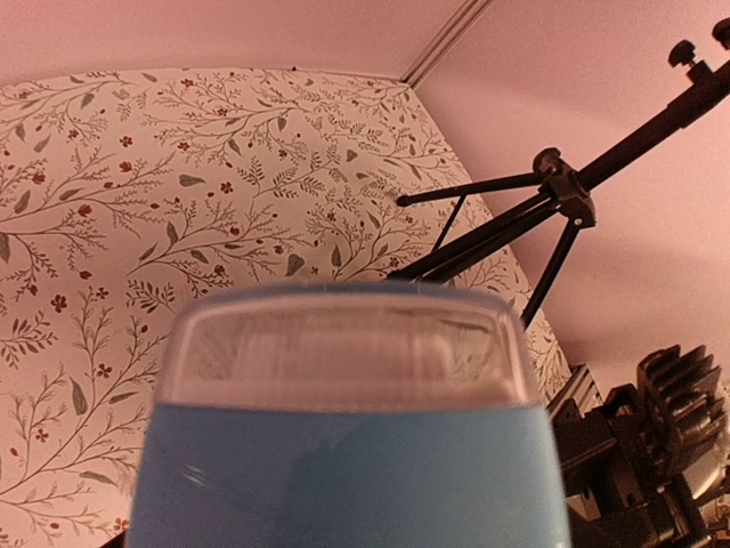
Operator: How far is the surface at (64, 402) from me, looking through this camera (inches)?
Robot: 10.2
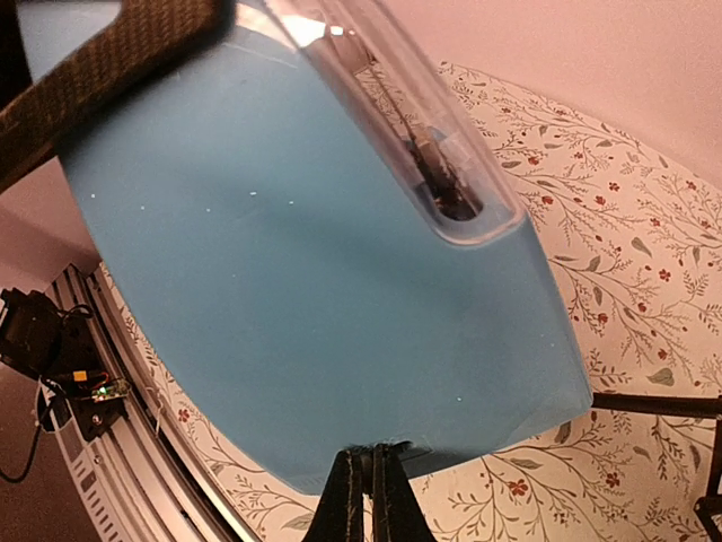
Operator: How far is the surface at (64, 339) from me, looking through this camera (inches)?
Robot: 13.8
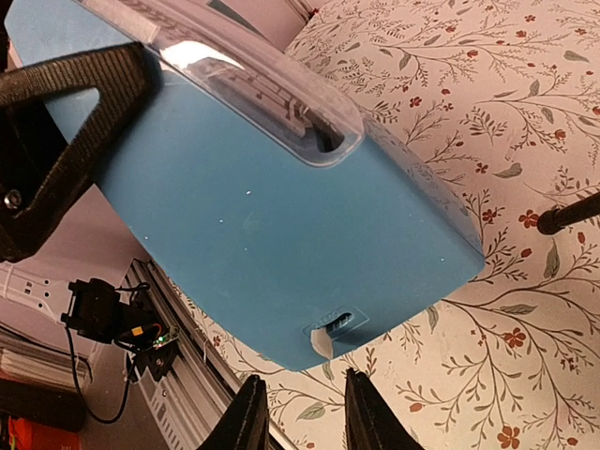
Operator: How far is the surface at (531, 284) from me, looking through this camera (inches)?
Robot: 7.7
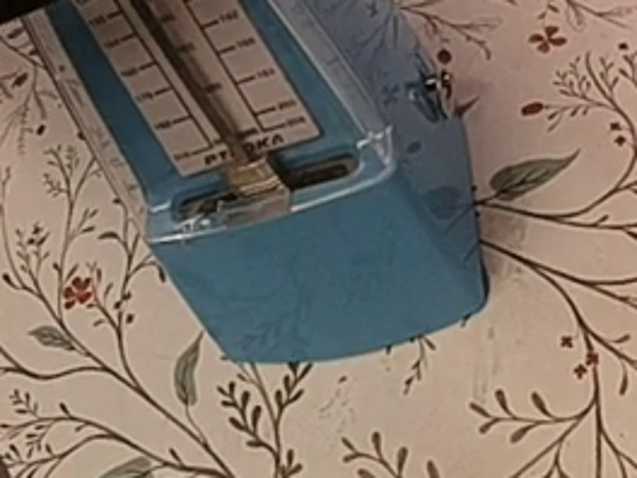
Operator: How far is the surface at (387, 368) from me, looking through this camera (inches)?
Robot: 10.0
